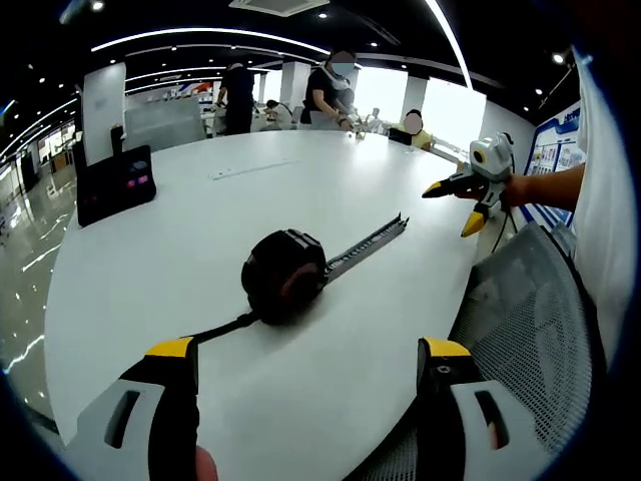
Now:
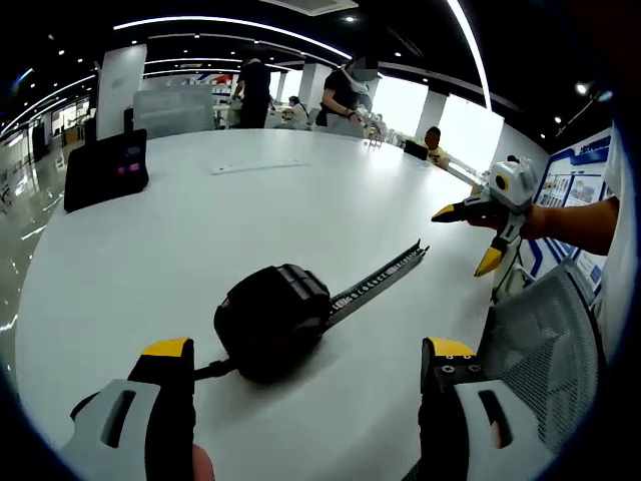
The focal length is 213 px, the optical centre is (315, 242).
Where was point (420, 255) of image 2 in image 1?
[401, 225]
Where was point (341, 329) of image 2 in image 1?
[337, 284]
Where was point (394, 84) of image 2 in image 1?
[373, 73]
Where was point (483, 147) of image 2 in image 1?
[467, 126]
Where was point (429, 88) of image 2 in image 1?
[408, 74]
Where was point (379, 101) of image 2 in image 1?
[359, 92]
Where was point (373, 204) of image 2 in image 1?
[358, 189]
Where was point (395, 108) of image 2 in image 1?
[377, 96]
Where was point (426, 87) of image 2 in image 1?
[405, 73]
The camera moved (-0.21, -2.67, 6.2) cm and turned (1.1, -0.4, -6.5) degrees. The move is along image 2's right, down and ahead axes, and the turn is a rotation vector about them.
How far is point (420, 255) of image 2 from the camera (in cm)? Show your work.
Same point in image 1: (401, 225)
Lens distortion: too large to triangulate
Depth ≈ 32.8 cm
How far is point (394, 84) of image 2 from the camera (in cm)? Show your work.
Same point in image 1: (373, 73)
Lens distortion: too large to triangulate
Depth ≈ 450.4 cm
